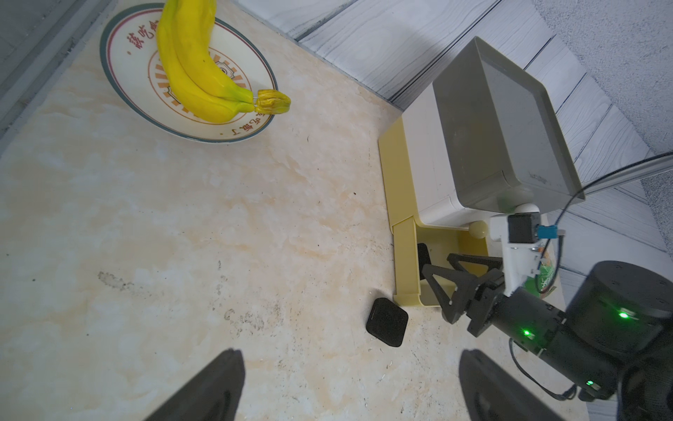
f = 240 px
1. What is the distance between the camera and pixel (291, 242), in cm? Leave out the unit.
33.4
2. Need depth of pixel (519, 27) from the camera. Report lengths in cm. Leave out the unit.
42.1
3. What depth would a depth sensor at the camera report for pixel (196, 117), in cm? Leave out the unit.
30.8
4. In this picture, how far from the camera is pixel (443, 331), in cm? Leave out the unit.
42.5
